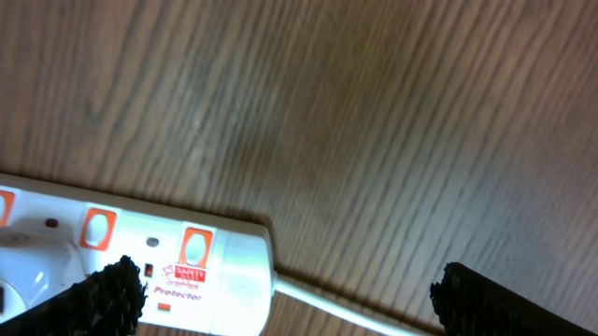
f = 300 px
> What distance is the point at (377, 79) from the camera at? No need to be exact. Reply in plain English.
18cm.
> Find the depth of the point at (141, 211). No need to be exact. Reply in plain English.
I'd say 17cm.
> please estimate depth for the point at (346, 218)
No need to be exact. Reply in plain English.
That's 20cm.
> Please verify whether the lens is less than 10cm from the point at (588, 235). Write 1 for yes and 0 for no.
0
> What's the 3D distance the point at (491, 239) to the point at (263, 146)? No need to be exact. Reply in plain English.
My estimate is 16cm.
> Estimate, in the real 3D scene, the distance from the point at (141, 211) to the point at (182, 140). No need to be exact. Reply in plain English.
My estimate is 5cm.
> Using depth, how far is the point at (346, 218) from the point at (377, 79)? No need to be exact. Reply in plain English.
approx 9cm
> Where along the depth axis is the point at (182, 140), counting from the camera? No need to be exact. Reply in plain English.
Roughly 18cm from the viewpoint.
